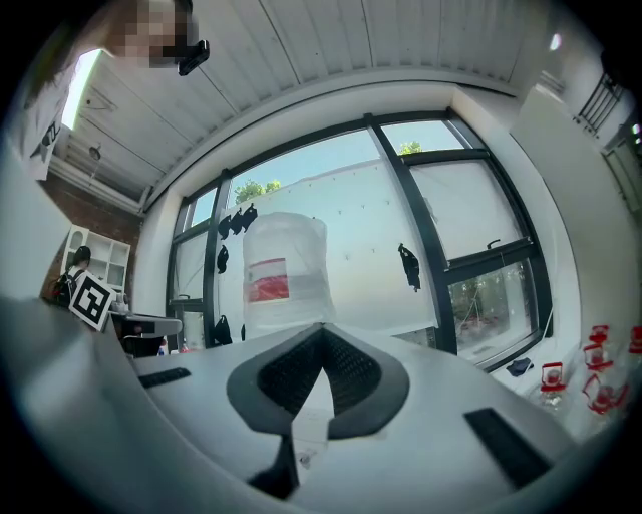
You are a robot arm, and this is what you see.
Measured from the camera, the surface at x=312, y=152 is 53 inches away.
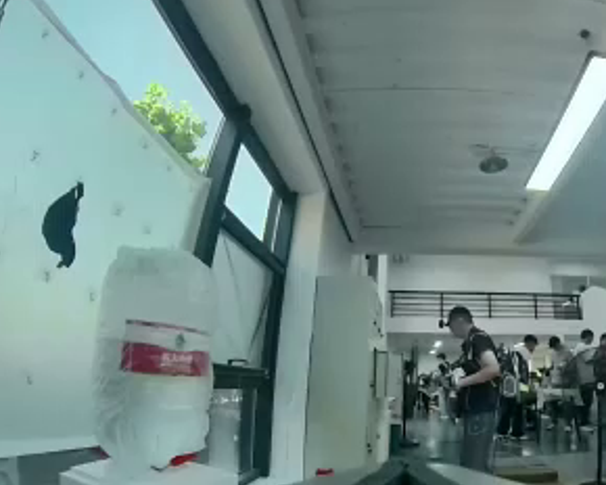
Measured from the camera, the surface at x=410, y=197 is 121 inches away.
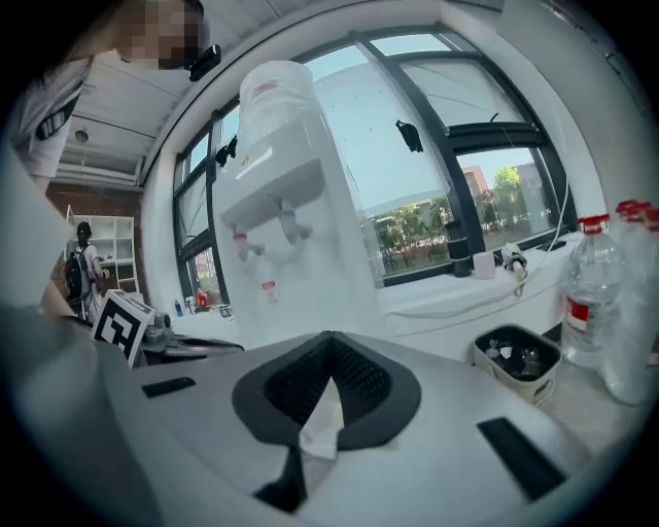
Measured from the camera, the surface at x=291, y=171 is 9 inches away.
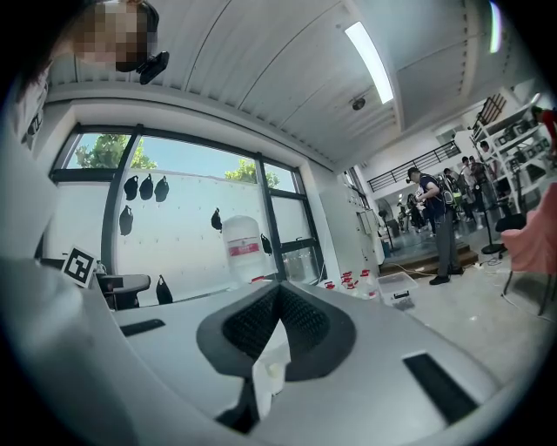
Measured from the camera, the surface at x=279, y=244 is 67 inches away.
